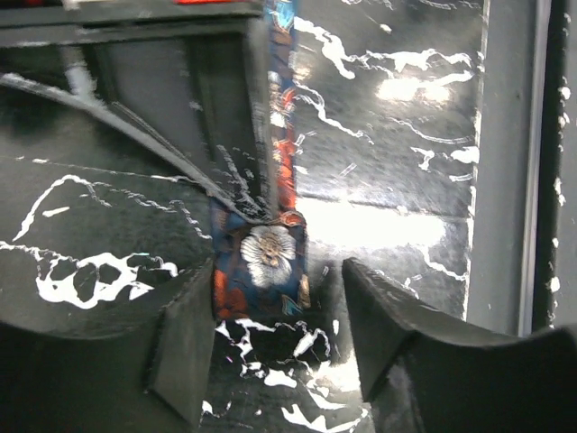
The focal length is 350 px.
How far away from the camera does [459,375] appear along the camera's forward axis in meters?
0.053

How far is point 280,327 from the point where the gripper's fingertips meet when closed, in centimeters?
3.5

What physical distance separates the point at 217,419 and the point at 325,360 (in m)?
0.056

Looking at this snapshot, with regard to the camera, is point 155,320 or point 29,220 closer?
point 155,320

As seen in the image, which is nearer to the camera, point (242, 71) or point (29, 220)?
point (242, 71)

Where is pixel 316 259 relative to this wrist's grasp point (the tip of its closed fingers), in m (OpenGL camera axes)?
(0.015, 0.000, -0.019)

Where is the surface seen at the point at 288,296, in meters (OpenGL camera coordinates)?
(-0.001, -0.028, -0.130)

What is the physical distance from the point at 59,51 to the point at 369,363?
0.135m

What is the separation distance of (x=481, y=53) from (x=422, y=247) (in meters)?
0.107

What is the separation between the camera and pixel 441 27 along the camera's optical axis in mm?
182

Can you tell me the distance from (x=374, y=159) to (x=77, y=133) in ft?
0.468

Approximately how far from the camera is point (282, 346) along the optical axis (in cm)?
16.4

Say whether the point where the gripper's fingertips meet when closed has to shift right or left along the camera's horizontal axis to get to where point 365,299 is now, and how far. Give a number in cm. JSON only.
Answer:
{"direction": "right", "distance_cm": 2.6}

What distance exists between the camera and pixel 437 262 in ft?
0.566

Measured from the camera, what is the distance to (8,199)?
0.159 m

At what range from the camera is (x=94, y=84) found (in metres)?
0.115

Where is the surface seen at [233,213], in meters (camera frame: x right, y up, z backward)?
(-0.024, 0.003, -0.146)

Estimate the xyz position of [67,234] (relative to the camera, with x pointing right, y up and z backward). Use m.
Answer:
(-0.102, -0.007, -0.160)

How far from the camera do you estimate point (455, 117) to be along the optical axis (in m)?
0.179

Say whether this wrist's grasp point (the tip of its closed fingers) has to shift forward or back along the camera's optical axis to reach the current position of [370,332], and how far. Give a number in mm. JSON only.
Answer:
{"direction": "back", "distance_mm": 43}

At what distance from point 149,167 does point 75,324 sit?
7.9 centimetres

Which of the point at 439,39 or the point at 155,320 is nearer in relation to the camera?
the point at 155,320

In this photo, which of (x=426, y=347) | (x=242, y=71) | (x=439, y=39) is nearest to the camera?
(x=426, y=347)

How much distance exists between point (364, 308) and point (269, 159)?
0.063 metres

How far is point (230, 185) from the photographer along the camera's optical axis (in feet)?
0.456

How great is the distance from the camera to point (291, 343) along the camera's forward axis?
165 mm

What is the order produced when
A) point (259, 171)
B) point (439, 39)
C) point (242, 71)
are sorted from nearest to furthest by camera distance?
point (242, 71), point (259, 171), point (439, 39)
